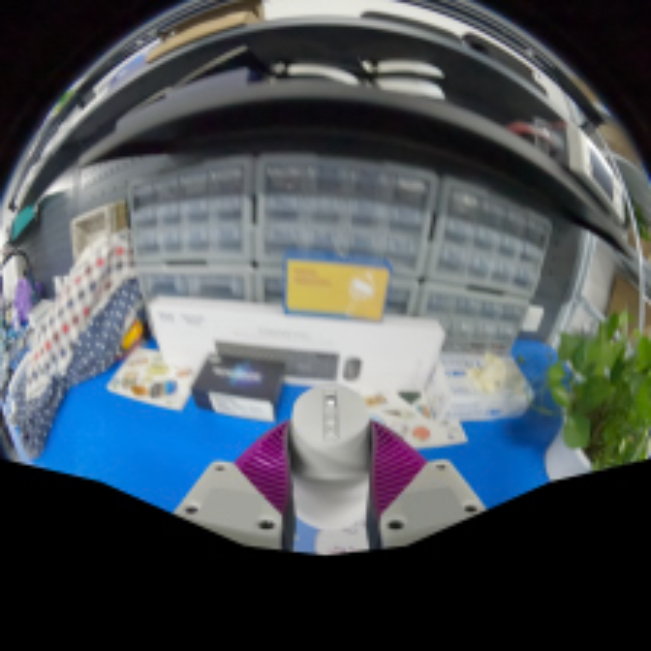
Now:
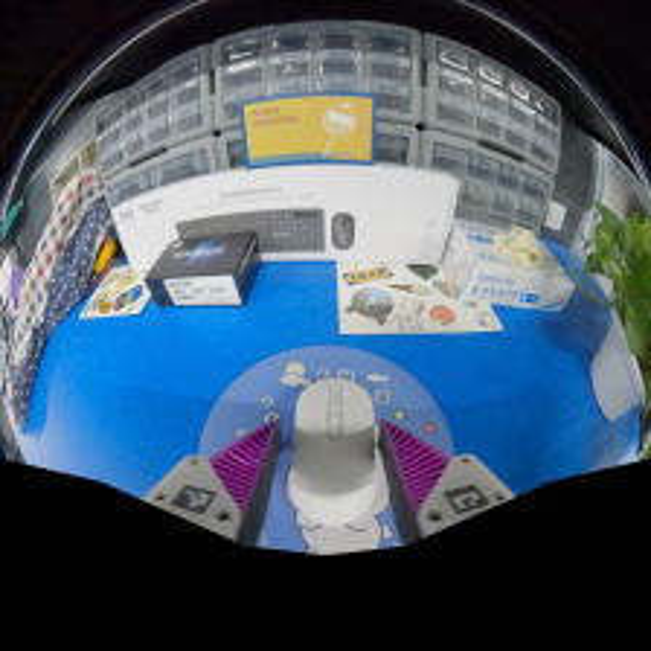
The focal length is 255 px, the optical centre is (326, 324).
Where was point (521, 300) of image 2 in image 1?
[486, 414]
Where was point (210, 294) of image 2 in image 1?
[249, 411]
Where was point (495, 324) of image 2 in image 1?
[461, 437]
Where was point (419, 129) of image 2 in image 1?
[421, 282]
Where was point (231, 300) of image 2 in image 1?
[265, 418]
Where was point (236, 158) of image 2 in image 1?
[270, 292]
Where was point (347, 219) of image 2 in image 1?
[357, 362]
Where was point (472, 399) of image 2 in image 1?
hidden
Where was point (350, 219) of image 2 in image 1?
[359, 362]
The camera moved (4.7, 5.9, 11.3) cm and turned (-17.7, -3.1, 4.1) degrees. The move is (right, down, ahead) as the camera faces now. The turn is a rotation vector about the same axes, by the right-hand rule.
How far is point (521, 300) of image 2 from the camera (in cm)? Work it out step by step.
Match in image 1: (486, 414)
Lens distortion: too large to triangulate
Depth ≈ 28.1 cm
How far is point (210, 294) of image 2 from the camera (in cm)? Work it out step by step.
Match in image 1: (249, 411)
Lens distortion: too large to triangulate
Depth ≈ 28.5 cm
